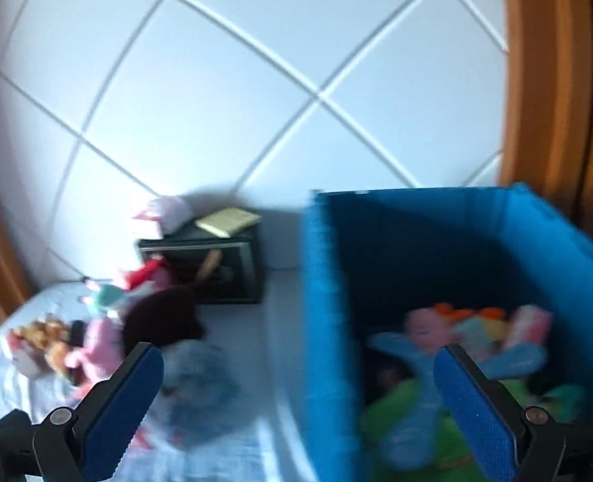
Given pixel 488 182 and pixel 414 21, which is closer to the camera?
pixel 414 21

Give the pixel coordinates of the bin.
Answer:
(572, 270)

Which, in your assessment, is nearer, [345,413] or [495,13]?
[345,413]

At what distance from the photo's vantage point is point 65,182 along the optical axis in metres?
0.73

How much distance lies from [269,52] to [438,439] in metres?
0.71

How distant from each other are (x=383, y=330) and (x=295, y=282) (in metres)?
0.27

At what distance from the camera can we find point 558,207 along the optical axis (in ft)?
2.00

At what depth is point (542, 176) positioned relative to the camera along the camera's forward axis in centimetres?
60.3

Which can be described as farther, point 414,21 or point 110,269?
point 110,269

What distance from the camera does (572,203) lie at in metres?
0.60

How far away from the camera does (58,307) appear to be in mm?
780

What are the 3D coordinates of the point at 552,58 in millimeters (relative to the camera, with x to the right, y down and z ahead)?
(542, -394, 459)

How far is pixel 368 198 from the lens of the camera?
0.53m

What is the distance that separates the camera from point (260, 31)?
1.875ft

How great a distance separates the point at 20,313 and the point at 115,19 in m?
0.90

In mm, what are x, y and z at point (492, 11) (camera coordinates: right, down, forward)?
(436, -521, 507)

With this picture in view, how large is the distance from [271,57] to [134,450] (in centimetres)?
79.0

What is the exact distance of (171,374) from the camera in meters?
0.48
